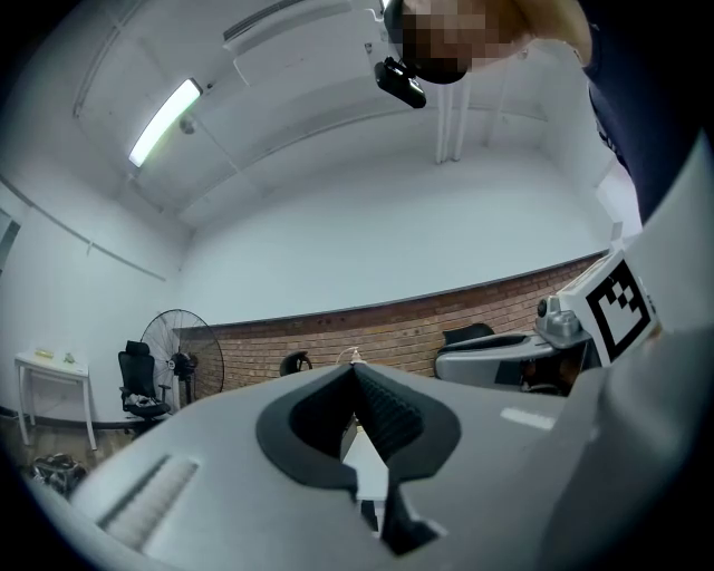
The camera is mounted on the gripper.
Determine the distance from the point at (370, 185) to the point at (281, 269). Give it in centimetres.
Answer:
Looks like 118.2 centimetres.
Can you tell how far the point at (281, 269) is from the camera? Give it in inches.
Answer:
56.1 inches.
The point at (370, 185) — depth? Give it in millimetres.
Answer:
The point at (370, 185) sits about 1540 millimetres away.
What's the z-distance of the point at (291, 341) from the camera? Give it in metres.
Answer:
Somewhere near 1.312 metres.
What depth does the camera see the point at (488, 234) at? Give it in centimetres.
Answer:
110.7 centimetres or so.
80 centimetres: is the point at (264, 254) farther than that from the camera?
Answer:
Yep
